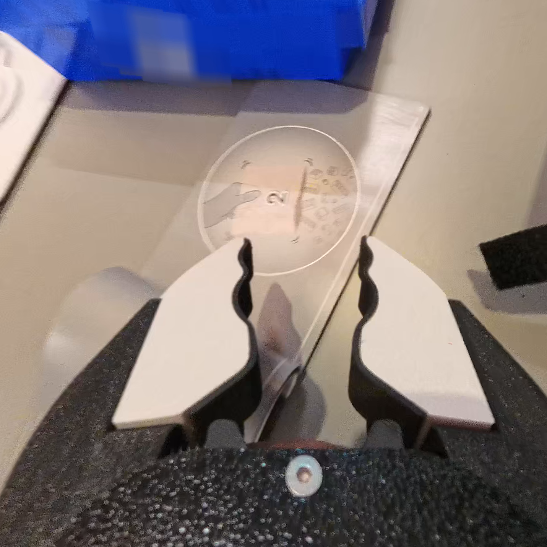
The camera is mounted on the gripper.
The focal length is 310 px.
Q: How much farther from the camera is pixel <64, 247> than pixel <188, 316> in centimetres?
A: Just about 16.4 cm.
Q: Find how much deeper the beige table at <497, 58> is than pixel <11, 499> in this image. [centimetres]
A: I'd say 12.1 cm.
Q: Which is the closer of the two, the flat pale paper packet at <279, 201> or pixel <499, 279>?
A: Pixel <499, 279> is nearer the lens.
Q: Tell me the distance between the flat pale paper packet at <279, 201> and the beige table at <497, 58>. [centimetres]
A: Just about 16.7 cm.
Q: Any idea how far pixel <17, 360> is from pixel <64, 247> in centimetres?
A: Just about 8.3 cm.
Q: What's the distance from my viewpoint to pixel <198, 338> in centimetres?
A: Depth: 8.2 cm.
